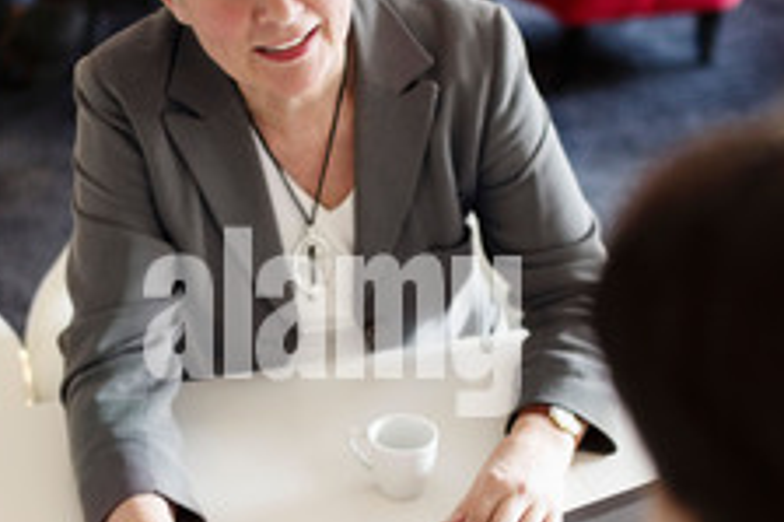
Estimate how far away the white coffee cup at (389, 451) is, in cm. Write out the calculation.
Edge pixels: (396, 412), (396, 500)
Physical span ≈ 8.6 cm
Span in pixels = 500 - 412 = 88 px
Focal length ≈ 1350 px
Distance from the camera = focal length · physical span / span in pixels = 1350 · 8.6 / 88 = 131.9 cm
